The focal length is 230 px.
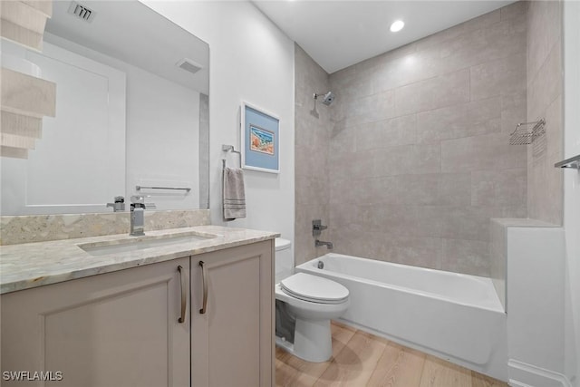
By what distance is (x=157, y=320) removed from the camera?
28.4 inches

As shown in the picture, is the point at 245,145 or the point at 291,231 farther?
the point at 291,231

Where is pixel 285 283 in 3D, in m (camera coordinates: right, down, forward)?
(-0.04, 0.65, 1.68)

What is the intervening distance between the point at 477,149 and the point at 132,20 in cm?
262

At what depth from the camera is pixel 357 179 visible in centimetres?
264

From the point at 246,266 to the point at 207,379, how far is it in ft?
1.36

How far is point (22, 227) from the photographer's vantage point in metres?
0.87

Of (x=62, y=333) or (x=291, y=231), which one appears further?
(x=291, y=231)

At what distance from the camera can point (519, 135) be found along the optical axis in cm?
184

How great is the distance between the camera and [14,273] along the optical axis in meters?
0.54

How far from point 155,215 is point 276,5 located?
189cm

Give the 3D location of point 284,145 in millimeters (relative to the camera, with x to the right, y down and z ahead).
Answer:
(-56, -457, 2217)

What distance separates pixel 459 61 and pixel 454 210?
1.35 metres

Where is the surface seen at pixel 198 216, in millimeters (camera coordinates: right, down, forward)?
(-577, 142, 1461)

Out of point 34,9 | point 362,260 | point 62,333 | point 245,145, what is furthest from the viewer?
point 362,260

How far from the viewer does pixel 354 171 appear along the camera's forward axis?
2.66m

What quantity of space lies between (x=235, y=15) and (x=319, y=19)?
30.2 inches

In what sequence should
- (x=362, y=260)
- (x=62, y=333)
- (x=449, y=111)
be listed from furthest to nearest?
(x=362, y=260) > (x=449, y=111) > (x=62, y=333)

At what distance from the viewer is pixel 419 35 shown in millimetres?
2238

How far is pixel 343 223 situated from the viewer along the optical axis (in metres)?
2.73

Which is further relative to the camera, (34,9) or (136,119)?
(136,119)

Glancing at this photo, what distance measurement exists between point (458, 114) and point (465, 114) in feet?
0.17

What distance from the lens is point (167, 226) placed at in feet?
4.29
